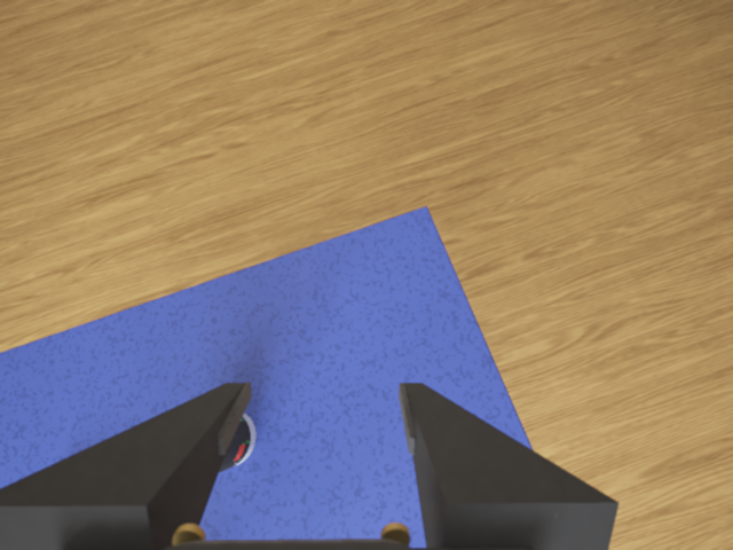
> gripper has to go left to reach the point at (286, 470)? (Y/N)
Y
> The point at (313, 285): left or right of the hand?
The point at (313, 285)? left.
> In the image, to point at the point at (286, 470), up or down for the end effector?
Should be down.
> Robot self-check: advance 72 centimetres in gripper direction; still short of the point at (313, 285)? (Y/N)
N
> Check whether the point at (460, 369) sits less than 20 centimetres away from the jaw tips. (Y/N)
N
